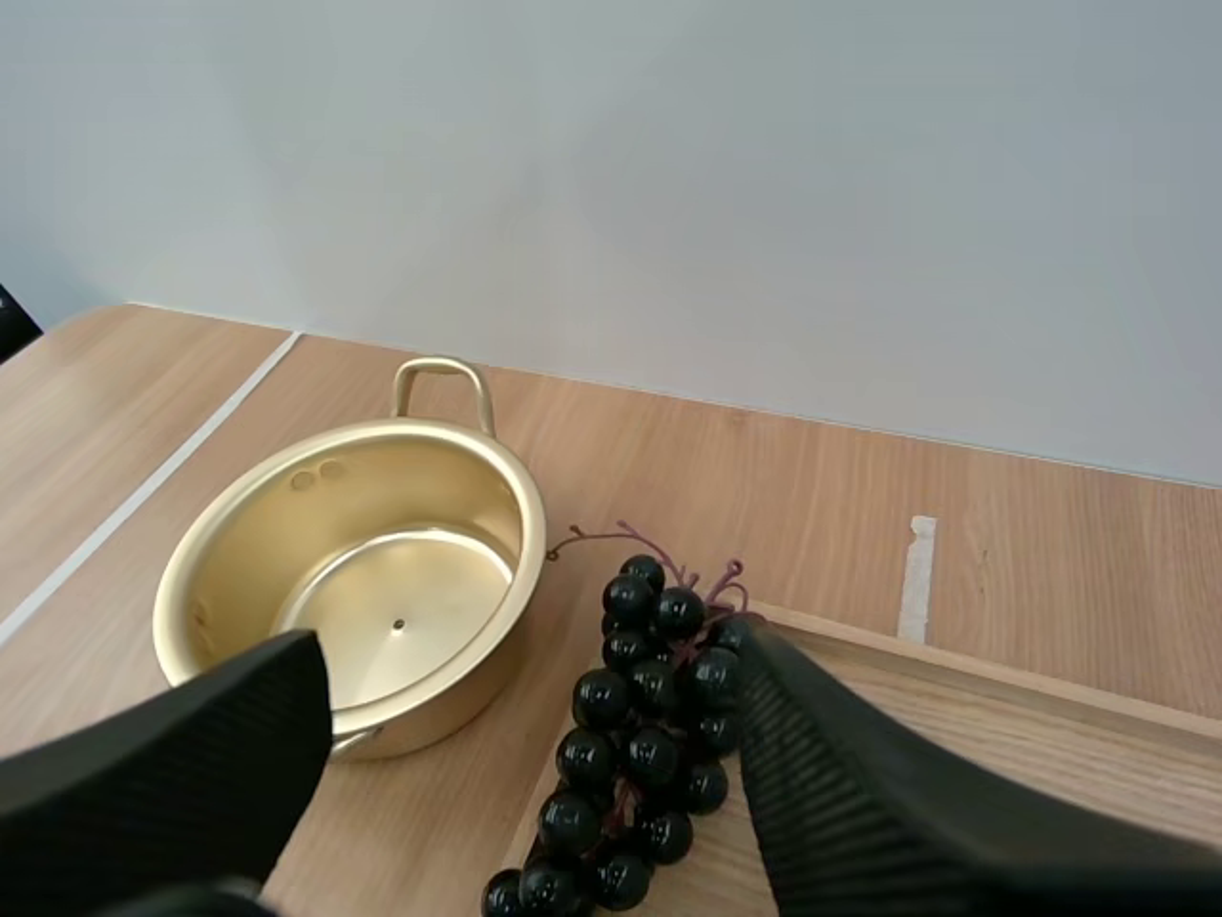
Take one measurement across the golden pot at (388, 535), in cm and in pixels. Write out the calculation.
Physical span ≈ 15.4 cm
Edges: (275, 455), (460, 724)
Apparent span = √((460 - 275)² + (724 - 455)²) = 326 px
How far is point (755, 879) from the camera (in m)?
0.268
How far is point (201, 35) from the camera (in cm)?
38.9
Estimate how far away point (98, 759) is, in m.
0.070
